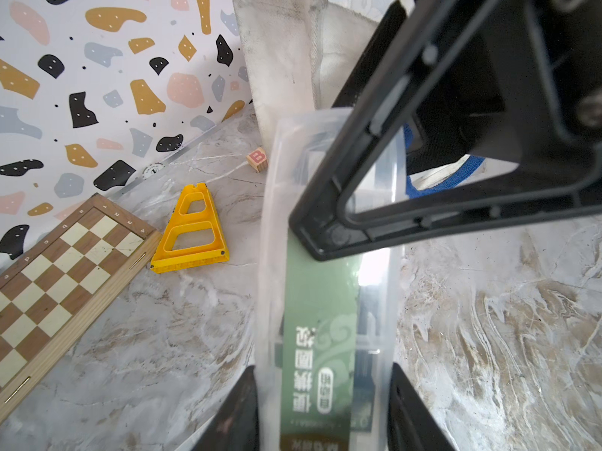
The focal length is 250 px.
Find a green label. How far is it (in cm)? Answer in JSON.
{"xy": [321, 284], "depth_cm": 7.1}
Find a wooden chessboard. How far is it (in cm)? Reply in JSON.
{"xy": [38, 307], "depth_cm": 28.4}
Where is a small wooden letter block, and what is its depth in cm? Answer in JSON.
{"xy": [256, 158], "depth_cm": 40.6}
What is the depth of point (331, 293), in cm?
7.1
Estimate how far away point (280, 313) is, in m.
0.073
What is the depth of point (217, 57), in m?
0.436
